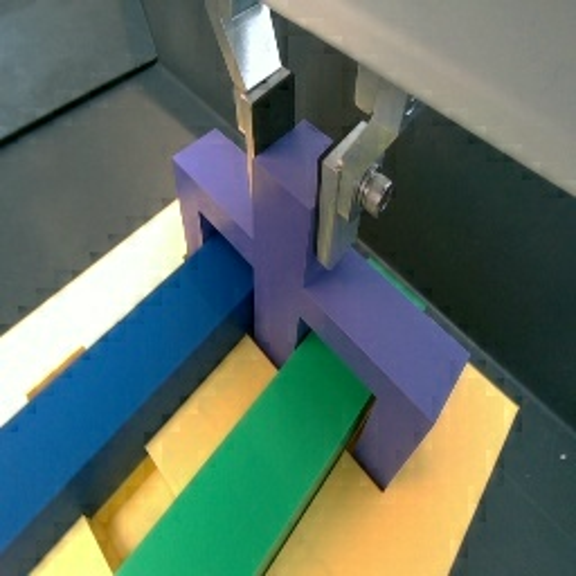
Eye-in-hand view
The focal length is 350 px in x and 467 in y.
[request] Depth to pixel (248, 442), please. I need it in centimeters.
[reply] 15.2cm
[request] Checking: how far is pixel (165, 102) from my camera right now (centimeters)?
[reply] 40.2cm
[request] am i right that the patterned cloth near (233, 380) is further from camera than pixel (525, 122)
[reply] Not visible
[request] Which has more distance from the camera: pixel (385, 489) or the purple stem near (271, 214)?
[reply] Pixel (385, 489)
